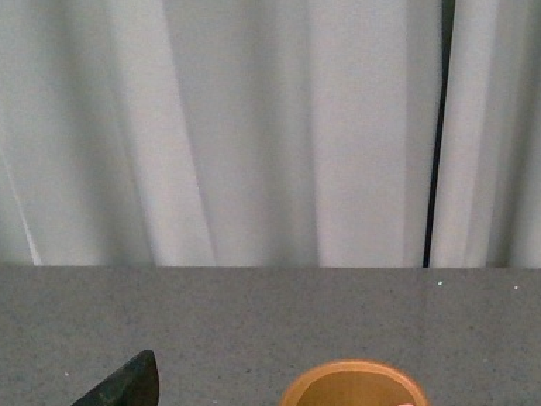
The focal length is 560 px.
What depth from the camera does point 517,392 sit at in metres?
0.45

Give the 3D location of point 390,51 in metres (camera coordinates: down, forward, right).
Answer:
(-0.141, 0.525, 0.113)

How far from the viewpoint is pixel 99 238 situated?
686 millimetres

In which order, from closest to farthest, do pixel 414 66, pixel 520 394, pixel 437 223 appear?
pixel 520 394
pixel 414 66
pixel 437 223

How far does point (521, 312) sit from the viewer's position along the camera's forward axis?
1.800 ft

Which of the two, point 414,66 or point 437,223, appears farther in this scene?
point 437,223

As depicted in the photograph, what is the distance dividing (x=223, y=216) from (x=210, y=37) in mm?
193

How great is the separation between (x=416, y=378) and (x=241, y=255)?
10.47 inches

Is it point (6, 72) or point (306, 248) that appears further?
point (306, 248)

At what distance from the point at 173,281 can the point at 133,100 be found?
200 millimetres

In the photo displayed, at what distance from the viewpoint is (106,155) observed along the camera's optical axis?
65.9cm

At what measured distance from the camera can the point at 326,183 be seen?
605 millimetres

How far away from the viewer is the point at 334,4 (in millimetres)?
517

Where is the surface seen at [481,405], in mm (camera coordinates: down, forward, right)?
(169, 441, 175)

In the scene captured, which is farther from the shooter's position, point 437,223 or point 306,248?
point 306,248

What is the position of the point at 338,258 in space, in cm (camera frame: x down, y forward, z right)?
(6.5, 64.8, 8.0)

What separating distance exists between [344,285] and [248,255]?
0.12m

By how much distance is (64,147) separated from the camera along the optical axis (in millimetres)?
627

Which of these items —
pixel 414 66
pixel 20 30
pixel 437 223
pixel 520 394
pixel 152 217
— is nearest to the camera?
pixel 520 394

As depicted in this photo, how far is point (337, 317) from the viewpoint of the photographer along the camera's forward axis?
560mm

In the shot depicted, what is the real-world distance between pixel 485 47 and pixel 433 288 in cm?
25.4

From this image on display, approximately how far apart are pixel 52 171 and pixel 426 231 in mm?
417

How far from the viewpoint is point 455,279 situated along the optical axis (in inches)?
23.96
